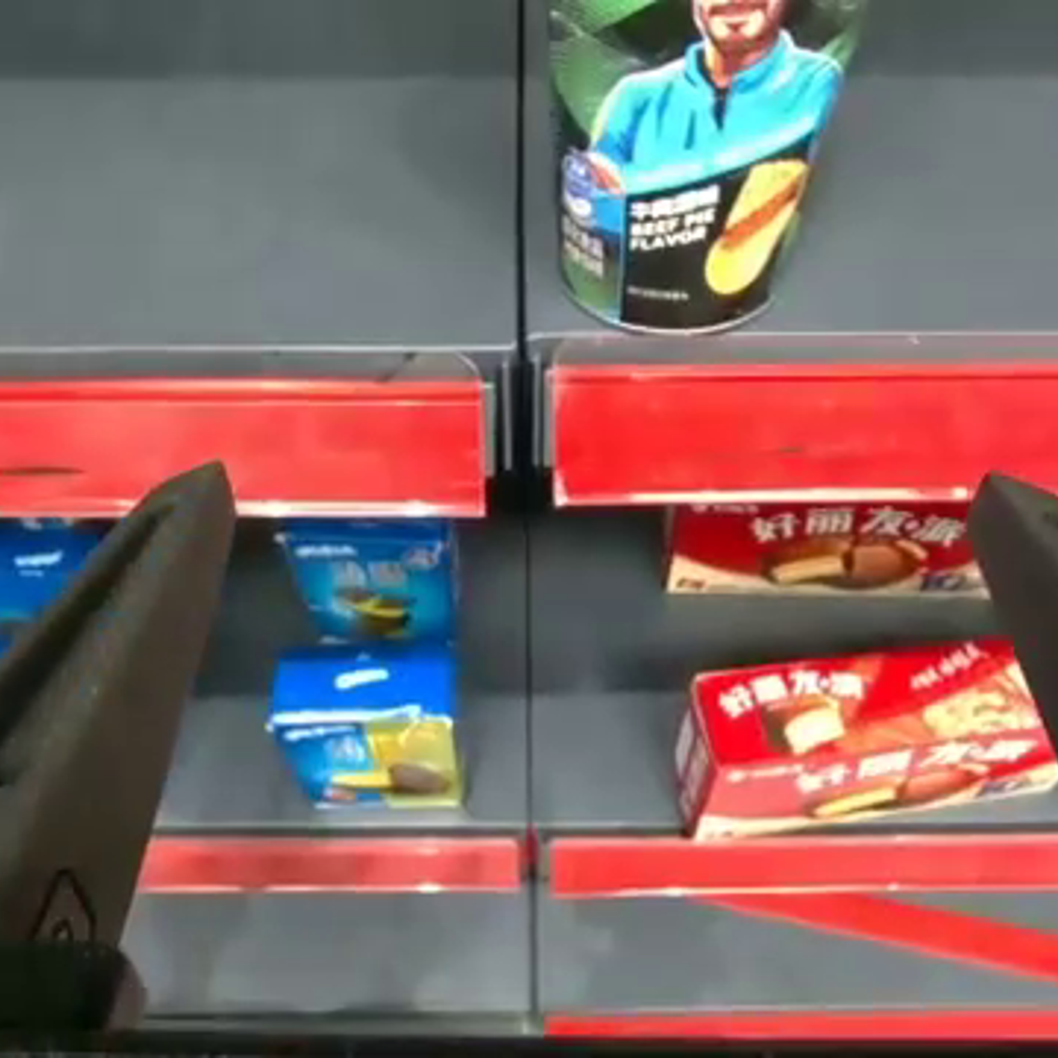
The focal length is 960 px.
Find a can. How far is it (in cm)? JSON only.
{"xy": [697, 83], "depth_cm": 22.5}
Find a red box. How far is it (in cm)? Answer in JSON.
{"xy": [833, 739], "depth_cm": 54.7}
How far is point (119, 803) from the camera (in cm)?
8.8
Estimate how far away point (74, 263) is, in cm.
27.9
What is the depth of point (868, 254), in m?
0.30
